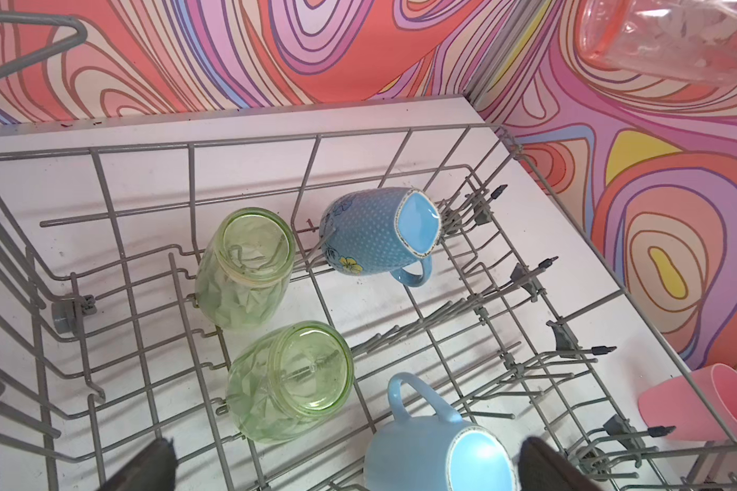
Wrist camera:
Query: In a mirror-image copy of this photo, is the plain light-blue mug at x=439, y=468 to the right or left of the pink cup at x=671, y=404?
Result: right
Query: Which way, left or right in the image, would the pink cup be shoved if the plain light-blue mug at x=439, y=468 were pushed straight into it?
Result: right
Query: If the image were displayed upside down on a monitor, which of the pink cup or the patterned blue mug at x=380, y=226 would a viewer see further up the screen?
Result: the pink cup
